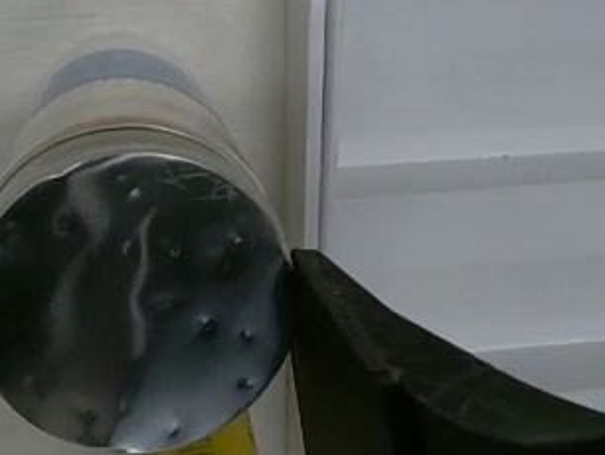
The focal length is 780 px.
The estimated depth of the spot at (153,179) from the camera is 4.7 in.
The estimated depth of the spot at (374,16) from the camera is 10.5 in.
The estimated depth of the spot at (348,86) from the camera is 10.7 in.
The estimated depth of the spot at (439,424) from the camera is 2.9 in.
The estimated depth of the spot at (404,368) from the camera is 3.6 in.
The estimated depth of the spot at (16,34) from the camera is 9.6 in.
